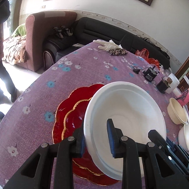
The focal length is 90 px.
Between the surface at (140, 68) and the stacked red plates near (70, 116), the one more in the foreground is the stacked red plates near (70, 116).
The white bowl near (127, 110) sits 6.3 inches from the camera.
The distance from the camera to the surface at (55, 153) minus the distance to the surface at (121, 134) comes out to -0.9 inches.
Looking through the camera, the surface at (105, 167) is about 3.0 inches away.
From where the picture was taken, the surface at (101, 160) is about 3.0 inches away.
